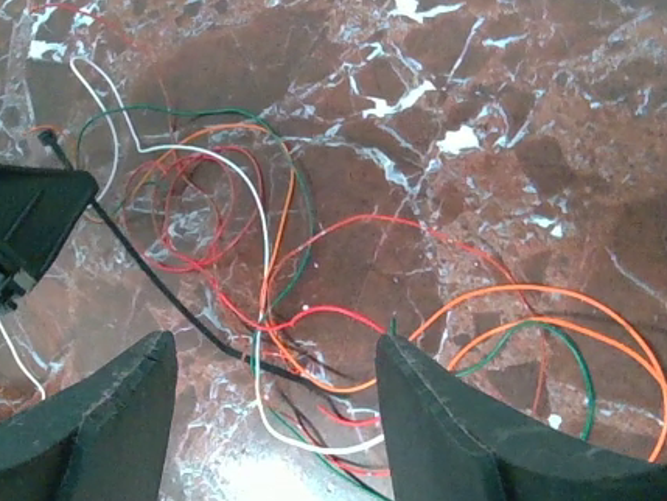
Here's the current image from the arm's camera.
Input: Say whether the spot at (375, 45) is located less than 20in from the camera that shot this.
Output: yes
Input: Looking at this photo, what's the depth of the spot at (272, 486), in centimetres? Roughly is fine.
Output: 33
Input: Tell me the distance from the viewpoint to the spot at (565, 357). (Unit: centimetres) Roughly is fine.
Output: 29
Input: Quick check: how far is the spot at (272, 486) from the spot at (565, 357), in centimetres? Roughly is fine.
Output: 17
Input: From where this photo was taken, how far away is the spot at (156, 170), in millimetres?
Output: 416
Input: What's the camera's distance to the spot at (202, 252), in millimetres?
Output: 385
